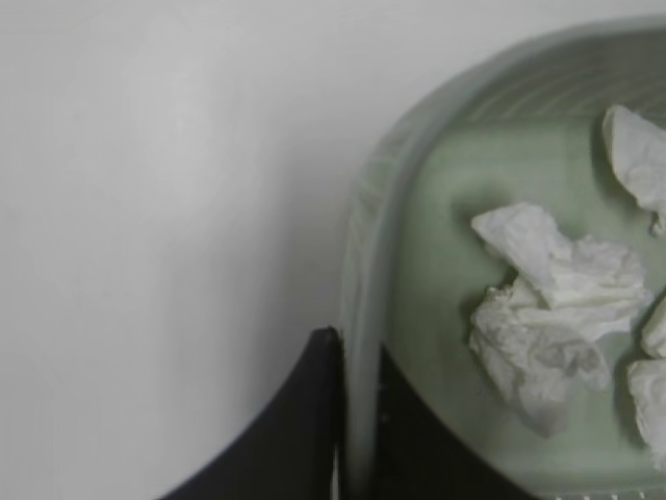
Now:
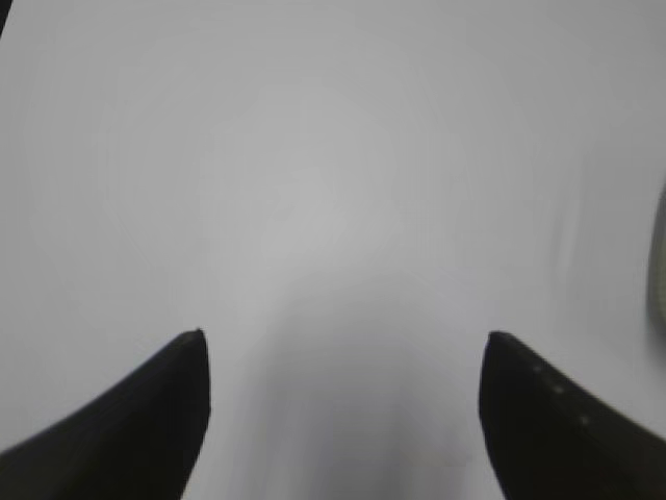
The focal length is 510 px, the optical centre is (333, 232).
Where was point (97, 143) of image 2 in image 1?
out of view
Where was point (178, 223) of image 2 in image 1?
out of view
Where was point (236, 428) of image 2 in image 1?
out of view
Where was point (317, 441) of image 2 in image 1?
out of view
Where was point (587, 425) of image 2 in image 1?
on the gripper
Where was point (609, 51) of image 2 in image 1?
out of view
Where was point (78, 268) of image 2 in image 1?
out of view
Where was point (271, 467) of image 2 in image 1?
out of view
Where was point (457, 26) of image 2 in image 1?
out of view
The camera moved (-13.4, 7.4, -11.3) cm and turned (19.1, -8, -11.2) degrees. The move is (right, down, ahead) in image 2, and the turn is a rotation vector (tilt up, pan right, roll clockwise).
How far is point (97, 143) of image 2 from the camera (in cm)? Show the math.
Same point in image 1: out of view, so can't triangulate
Estimated depth: about 29.6 cm
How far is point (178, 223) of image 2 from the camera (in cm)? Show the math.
Same point in image 1: out of view, so can't triangulate
Estimated depth: about 28.9 cm
